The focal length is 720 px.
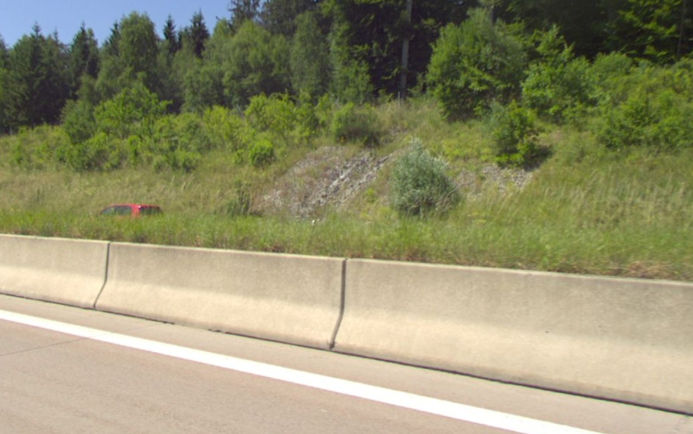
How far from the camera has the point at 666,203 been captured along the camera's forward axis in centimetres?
2862

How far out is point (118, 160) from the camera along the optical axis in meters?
52.8

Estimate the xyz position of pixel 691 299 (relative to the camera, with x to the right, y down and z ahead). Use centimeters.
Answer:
(228, 53, 525)

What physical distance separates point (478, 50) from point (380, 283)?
37862 millimetres

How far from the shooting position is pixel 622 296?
5.50 metres

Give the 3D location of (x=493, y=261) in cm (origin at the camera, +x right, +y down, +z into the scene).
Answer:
(120, 35, 627)

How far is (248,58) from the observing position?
193 ft

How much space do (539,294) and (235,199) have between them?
35.0m

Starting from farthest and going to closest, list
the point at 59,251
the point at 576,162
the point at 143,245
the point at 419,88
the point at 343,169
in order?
the point at 419,88 → the point at 343,169 → the point at 576,162 → the point at 59,251 → the point at 143,245

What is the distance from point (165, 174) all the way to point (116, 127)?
12637 mm

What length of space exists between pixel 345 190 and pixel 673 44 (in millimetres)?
23465

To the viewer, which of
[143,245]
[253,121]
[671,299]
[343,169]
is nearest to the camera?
[671,299]

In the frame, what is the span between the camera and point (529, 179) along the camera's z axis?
113 feet

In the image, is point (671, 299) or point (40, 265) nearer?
point (671, 299)

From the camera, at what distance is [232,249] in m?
7.75

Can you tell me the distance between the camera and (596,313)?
5527mm

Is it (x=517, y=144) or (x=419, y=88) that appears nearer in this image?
(x=517, y=144)

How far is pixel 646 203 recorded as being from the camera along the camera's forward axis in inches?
1117

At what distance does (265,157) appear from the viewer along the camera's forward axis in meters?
44.0

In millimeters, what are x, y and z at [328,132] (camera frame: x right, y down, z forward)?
(-1212, -5328, 46815)

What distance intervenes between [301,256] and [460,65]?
37540 millimetres

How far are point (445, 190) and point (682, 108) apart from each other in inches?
471

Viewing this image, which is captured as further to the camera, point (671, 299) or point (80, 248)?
point (80, 248)
